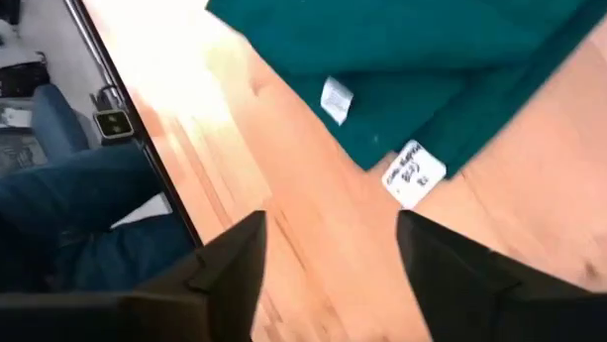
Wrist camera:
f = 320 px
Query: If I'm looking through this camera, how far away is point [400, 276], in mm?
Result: 280 mm.
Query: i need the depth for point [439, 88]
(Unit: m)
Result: 0.22 m.
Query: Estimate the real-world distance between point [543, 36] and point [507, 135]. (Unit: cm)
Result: 6 cm.
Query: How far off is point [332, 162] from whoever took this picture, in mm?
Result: 296 mm.
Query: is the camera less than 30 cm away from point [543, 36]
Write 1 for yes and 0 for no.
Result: 1
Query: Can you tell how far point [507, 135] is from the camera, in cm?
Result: 21 cm.
